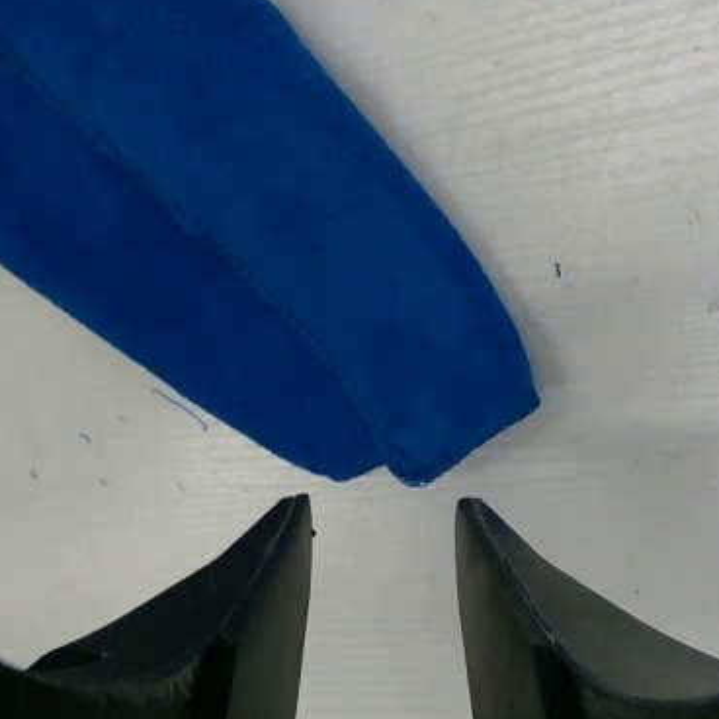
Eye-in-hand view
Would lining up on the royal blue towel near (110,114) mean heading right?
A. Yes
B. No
B
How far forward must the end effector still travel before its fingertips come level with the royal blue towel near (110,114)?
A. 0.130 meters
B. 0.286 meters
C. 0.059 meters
A
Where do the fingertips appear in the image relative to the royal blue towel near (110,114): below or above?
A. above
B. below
B
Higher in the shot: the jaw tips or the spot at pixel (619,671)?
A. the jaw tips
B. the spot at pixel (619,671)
A
